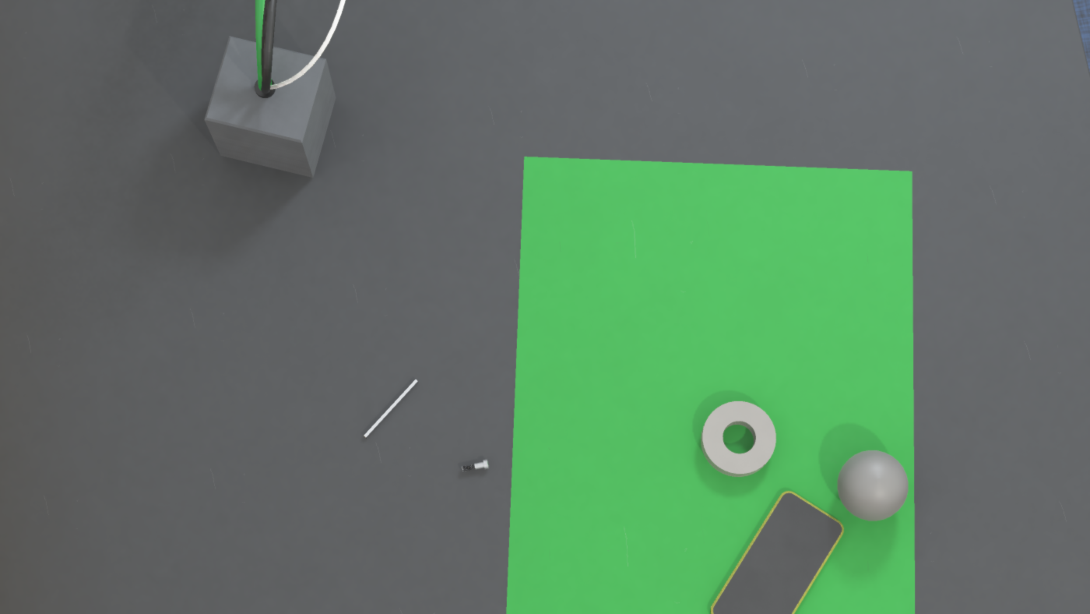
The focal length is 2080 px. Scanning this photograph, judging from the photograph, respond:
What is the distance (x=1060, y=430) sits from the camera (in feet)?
6.622

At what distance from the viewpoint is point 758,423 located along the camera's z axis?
1.996 metres

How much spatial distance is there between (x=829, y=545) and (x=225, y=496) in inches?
22.82

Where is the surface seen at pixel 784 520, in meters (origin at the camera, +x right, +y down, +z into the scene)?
(0.229, 0.204, 1.985)

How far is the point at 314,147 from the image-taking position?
2034 mm

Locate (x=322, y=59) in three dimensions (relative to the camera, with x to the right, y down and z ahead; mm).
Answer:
(-212, -235, 1976)

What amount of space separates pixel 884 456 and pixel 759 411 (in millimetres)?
128

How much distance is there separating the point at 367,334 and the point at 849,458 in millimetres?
481

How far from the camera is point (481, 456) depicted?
2005 mm

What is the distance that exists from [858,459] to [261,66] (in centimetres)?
66.8

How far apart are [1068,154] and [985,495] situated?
35.9 cm

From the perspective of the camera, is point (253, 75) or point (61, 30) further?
point (61, 30)

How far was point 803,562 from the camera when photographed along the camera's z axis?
197.6 centimetres

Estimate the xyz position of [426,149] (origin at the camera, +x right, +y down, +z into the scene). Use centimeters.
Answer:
(-11.9, -15.8, 207.7)

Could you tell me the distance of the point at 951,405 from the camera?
2023 millimetres

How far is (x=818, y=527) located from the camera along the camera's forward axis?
6.510 feet

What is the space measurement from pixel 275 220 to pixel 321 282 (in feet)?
0.257

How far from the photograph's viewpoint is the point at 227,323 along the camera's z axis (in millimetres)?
2032

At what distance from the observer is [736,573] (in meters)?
1.973

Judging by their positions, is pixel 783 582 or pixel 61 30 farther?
pixel 61 30
